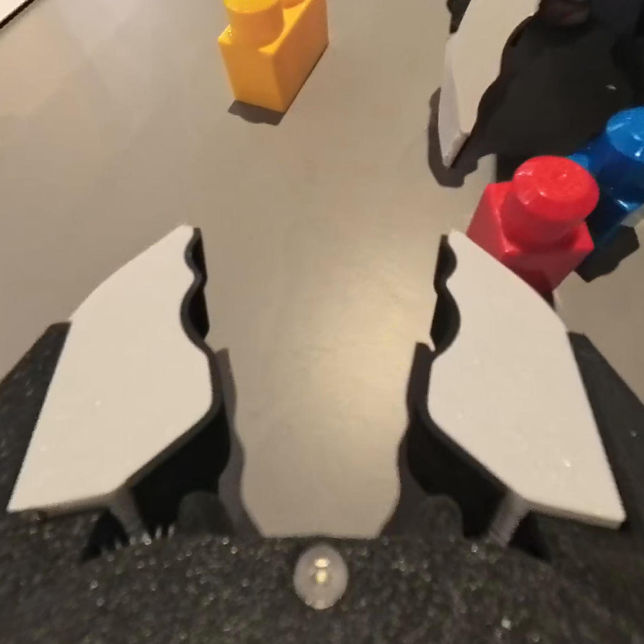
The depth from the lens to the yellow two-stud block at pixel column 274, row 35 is 0.202 metres.
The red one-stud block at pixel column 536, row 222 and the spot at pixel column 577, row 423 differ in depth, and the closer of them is the spot at pixel column 577, row 423.
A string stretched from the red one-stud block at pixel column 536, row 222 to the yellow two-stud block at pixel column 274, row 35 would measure 0.152 metres.
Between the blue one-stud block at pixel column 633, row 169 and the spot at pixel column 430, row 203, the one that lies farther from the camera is the spot at pixel column 430, row 203.
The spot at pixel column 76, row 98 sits 0.252 metres from the camera.
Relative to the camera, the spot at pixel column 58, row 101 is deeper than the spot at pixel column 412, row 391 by 0.073 metres.
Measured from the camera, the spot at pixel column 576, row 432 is 0.073 metres away.
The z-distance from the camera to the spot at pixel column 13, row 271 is 0.212 metres.
